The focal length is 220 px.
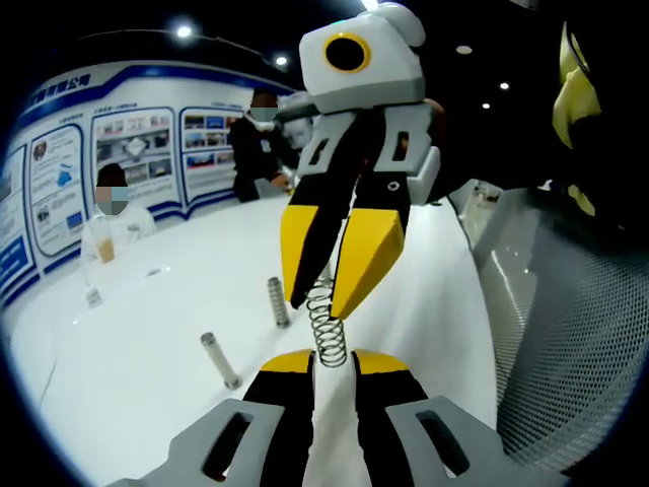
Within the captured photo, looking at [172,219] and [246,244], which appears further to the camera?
[172,219]

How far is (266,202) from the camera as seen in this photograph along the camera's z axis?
1.180 metres

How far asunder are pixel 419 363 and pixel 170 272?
0.470 m

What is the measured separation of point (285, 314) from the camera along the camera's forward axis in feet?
0.727

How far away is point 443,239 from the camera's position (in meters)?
0.435

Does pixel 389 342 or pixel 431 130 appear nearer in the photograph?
pixel 431 130

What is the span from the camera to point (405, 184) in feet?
0.287

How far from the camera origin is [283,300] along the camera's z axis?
21.6 cm

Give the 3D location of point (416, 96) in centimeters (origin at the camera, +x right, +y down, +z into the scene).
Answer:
(5.2, -9.1, 9.7)

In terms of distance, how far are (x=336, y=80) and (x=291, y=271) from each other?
0.115 m

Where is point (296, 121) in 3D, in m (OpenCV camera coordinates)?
(-0.501, -1.989, 2.899)

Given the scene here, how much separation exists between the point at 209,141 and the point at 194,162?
1.078ft

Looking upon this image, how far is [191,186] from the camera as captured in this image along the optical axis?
1.947m

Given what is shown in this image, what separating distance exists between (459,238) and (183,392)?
0.551m

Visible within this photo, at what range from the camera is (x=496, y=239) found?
1.032 ft

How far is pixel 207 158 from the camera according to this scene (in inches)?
80.48
